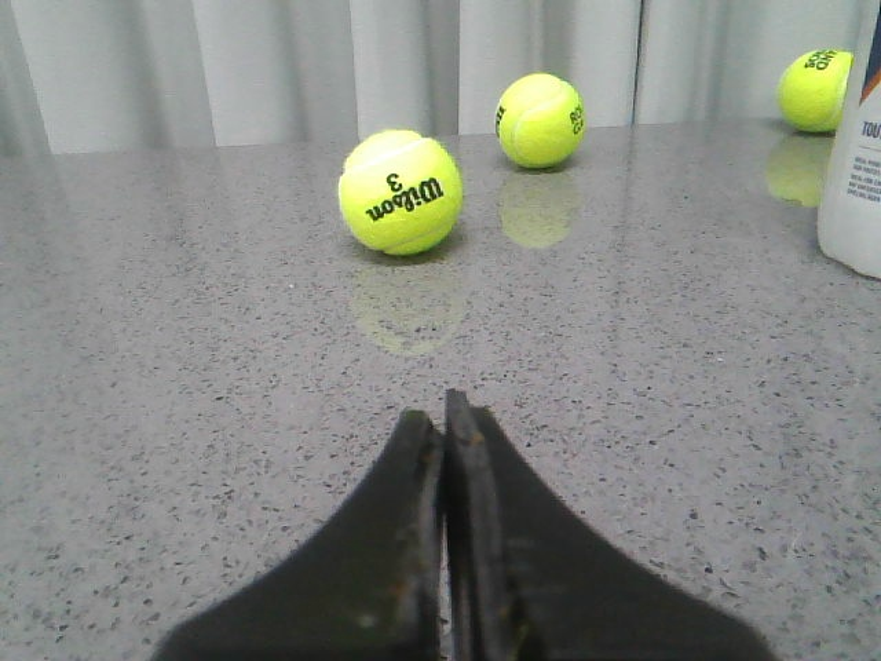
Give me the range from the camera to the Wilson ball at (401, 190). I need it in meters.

~0.339m.

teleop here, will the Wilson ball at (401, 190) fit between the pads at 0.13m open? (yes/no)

Yes.

